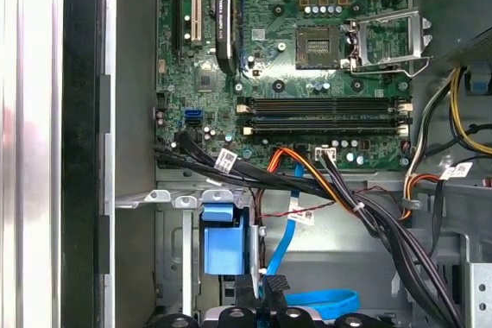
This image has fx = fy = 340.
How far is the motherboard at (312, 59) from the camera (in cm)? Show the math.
True span: about 23.1 cm
Endpoints: (158, 59), (406, 59)
Span in pixels = 406 - 158 = 248 px
Distance from the camera = focal length * true span / span in pixels = 340 * 23.1 / 248 = 31.7 cm
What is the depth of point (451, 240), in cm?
32.5
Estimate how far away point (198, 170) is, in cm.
28.0
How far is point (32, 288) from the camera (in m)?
0.362
